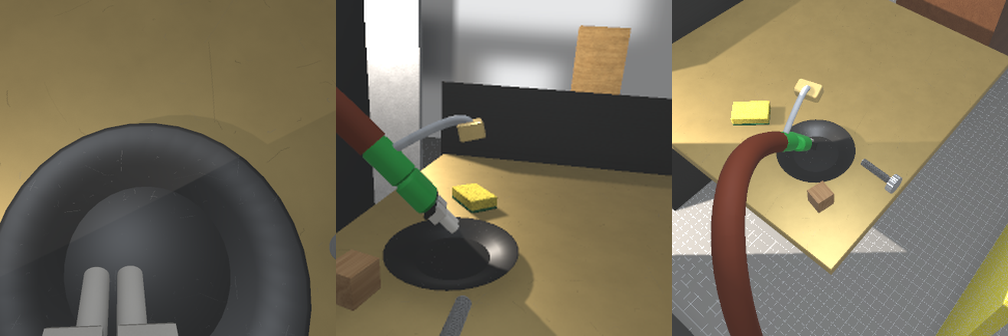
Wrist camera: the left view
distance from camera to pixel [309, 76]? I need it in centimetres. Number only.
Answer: 24.8
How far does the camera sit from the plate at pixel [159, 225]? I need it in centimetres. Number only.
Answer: 18.2
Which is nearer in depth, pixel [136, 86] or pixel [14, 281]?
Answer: pixel [14, 281]
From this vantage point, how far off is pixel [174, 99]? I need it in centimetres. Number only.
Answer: 21.5
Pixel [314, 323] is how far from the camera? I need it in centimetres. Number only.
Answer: 19.1
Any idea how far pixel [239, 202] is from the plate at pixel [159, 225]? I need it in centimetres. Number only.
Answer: 6.0
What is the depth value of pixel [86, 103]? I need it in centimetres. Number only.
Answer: 19.8
